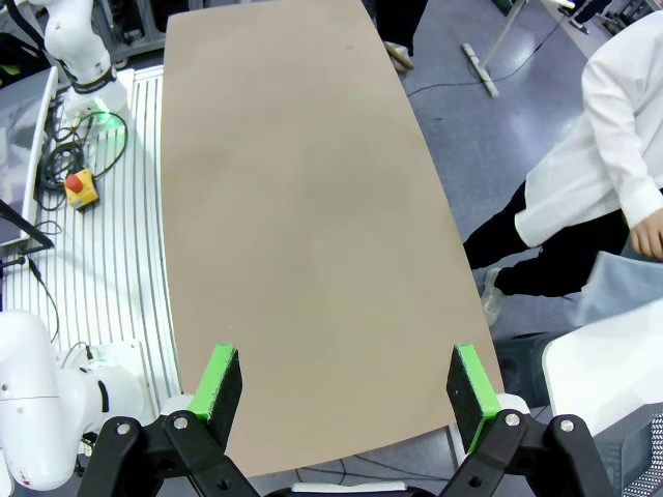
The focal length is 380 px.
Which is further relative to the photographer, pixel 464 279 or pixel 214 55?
pixel 214 55

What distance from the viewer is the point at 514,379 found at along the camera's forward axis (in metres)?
1.31

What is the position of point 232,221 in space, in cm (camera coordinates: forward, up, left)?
(71.2, 7.0, 19.8)

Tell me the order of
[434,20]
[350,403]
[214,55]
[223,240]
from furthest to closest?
[434,20] → [214,55] → [223,240] → [350,403]

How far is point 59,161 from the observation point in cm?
83.1

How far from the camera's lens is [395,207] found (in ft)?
2.53

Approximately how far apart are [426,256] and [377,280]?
0.385ft

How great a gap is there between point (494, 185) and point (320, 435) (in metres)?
1.76

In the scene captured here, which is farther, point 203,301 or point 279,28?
point 279,28

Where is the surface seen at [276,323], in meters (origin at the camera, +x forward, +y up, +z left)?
(0.662, -0.120, 0.104)

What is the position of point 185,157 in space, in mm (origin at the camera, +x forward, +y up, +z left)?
(741, 212, 316)

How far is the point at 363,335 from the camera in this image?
26.66 inches

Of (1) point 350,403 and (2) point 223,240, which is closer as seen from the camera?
(1) point 350,403

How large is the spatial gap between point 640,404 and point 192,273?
1163 mm

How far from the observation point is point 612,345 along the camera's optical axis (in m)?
0.75

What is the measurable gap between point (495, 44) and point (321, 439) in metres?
2.43

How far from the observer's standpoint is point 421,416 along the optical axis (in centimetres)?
64.4

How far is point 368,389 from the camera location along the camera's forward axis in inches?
25.47

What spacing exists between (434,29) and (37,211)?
267.0 centimetres

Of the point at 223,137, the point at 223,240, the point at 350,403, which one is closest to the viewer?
the point at 350,403

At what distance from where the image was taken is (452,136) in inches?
78.65

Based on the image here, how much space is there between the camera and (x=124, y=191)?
0.84m

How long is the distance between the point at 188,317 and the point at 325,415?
0.30 metres
